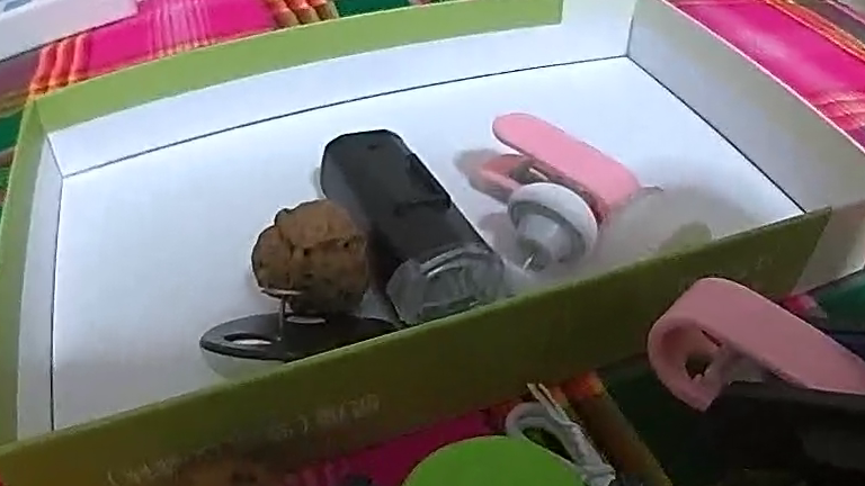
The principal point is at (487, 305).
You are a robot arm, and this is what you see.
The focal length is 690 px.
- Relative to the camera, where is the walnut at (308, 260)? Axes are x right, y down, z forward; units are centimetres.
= (-4.2, -1.3, 15.3)
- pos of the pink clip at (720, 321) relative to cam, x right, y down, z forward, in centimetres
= (4.5, 0.1, 13.1)
